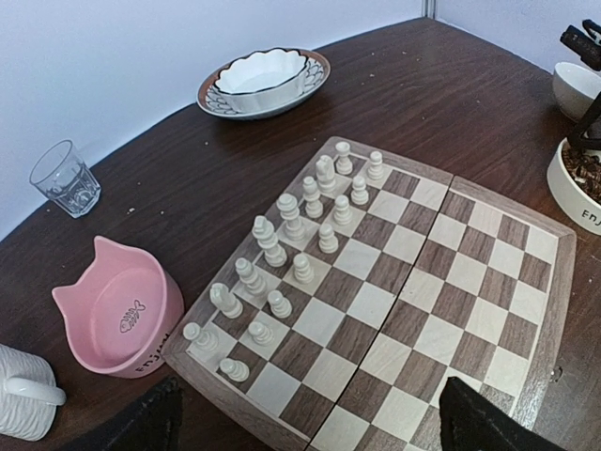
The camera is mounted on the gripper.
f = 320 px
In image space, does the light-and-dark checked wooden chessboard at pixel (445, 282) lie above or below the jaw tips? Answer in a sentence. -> The light-and-dark checked wooden chessboard at pixel (445, 282) appears above the jaw tips in the photo.
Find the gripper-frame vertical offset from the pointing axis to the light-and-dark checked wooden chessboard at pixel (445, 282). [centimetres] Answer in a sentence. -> The gripper's vertical error to the light-and-dark checked wooden chessboard at pixel (445, 282), expressed in its own frame, is 4 centimetres down.
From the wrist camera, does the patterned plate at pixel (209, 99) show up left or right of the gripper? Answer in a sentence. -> Relative to my fingers, the patterned plate at pixel (209, 99) is on my left.
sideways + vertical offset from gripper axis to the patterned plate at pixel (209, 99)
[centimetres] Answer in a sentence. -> The alignment correction needed for the patterned plate at pixel (209, 99) in the gripper's frame is 15 centimetres to the left and 9 centimetres up.
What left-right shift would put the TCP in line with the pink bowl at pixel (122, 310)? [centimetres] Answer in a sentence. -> Relative to the jaws, the side-to-side position of the pink bowl at pixel (122, 310) is 19 centimetres to the left.
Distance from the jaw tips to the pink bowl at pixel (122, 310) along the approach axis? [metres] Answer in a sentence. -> To be level with the pink bowl at pixel (122, 310), the gripper must still advance 0.16 metres.
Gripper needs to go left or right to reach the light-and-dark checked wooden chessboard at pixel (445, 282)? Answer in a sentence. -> In the photo, the light-and-dark checked wooden chessboard at pixel (445, 282) is found to the right of the gripper.
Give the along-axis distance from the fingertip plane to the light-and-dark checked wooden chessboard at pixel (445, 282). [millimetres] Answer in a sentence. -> Projected onto the approach axis, the distance from the fingertips to the light-and-dark checked wooden chessboard at pixel (445, 282) comes to 135 millimetres.
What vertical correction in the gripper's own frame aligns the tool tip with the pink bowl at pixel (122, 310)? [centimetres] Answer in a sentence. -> The TCP, moving up or down in the tool frame to center on the pink bowl at pixel (122, 310), needs to go 10 centimetres down.
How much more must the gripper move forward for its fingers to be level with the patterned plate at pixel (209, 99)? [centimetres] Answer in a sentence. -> In the pointing direction, the distance still to close between the jaws and the patterned plate at pixel (209, 99) is 41 centimetres.
